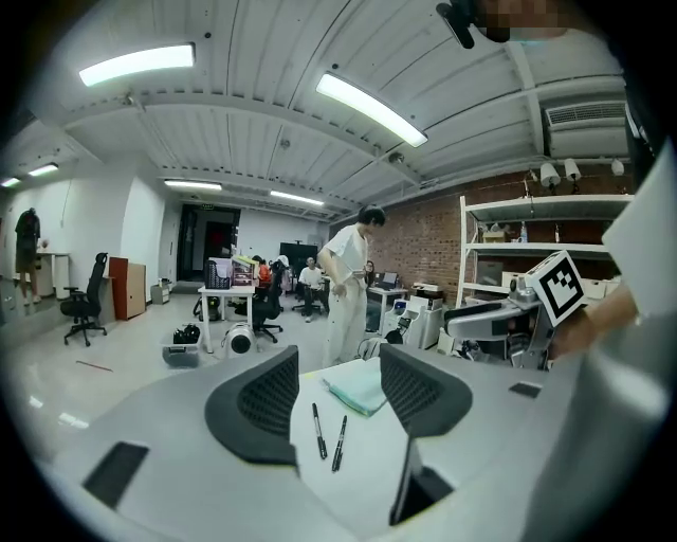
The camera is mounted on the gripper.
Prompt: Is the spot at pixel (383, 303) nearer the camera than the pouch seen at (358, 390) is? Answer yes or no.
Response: No.

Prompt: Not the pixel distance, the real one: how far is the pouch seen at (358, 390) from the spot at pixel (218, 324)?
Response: 2.73 m.

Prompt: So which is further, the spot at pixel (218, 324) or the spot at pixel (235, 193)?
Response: The spot at pixel (235, 193).

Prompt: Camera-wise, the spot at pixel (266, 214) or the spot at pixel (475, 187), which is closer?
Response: The spot at pixel (475, 187).

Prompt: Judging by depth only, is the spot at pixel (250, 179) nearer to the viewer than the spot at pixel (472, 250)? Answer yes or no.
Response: No.

